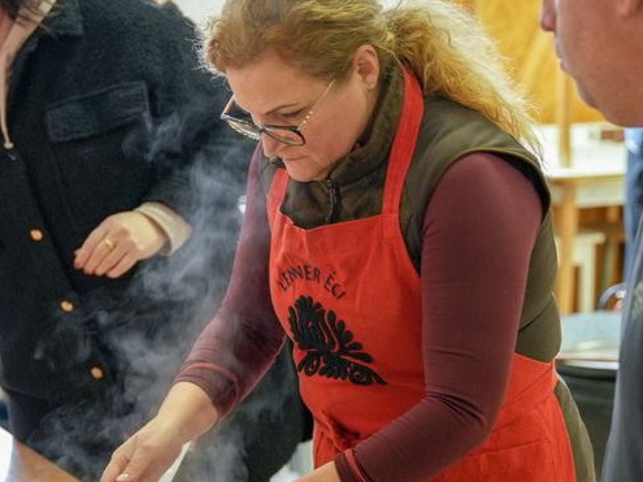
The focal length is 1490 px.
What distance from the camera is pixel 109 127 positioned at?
243cm

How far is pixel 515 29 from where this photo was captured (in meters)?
6.42

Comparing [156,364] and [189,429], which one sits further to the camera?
[156,364]

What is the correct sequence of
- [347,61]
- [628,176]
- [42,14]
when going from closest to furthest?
[347,61] < [42,14] < [628,176]

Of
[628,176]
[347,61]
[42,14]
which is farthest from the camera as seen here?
[628,176]

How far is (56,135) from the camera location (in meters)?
2.42

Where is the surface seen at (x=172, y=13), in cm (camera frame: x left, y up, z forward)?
(26, 39, 260)

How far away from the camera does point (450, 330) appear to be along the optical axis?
1691 mm

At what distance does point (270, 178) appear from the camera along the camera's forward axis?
2055 millimetres

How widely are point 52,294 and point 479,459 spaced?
90 centimetres

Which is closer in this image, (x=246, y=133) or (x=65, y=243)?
(x=246, y=133)

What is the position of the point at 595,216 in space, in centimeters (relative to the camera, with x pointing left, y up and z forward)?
(-117, 11, 635)

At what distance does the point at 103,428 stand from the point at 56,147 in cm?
47

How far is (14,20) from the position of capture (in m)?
2.42

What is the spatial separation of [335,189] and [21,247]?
0.80 metres

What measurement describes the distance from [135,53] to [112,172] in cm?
20

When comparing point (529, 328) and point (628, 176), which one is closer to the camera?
point (529, 328)

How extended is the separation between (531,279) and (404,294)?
0.54 feet

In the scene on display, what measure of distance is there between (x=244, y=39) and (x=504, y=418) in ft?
1.87

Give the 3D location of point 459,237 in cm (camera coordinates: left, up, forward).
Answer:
(-16, 0, 171)

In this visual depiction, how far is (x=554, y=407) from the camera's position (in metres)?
1.95

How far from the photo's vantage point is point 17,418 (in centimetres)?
260

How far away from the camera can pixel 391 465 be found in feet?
5.52
